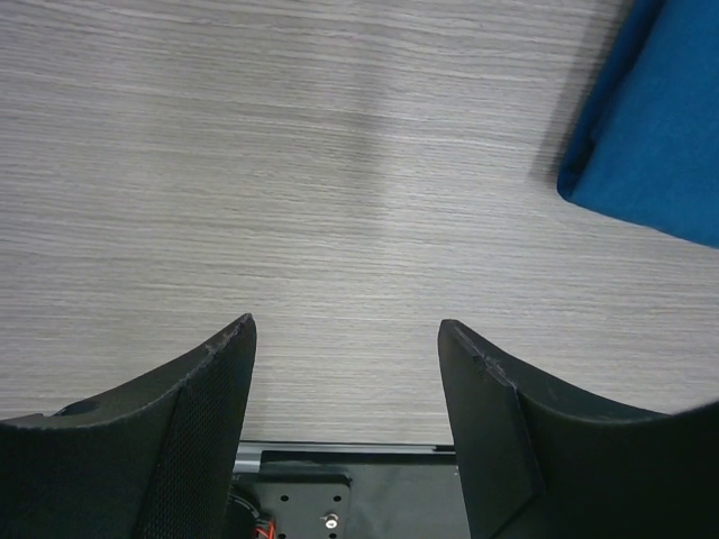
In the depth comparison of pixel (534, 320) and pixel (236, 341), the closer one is pixel (236, 341).
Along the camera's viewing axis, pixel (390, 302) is 11.4in out.
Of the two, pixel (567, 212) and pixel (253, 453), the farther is pixel (253, 453).
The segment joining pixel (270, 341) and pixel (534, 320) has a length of 7.1in.
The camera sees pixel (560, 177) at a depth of 10.4in.
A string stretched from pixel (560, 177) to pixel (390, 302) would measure 5.1in.
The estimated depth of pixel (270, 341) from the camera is 11.5in.
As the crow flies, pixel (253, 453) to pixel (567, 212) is 10.9in.
